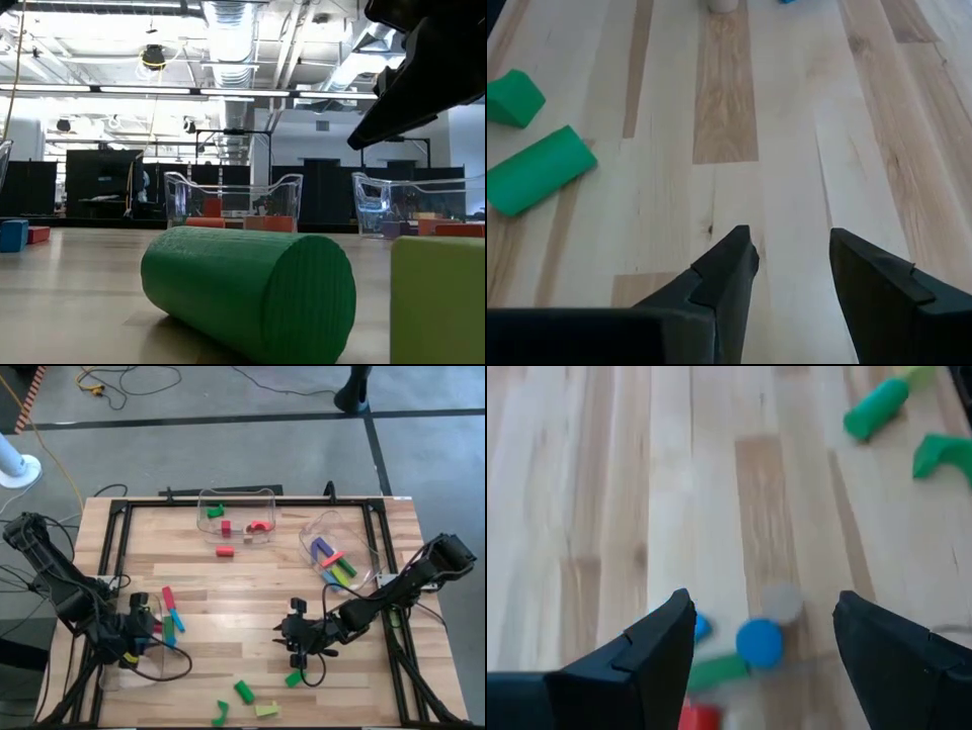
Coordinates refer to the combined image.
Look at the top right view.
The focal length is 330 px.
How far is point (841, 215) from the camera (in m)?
0.21
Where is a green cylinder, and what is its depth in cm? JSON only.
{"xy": [534, 169], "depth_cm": 19.7}
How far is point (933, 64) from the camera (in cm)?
27.8
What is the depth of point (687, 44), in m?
0.29
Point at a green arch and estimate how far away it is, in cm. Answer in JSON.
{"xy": [489, 93], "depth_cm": 21.8}
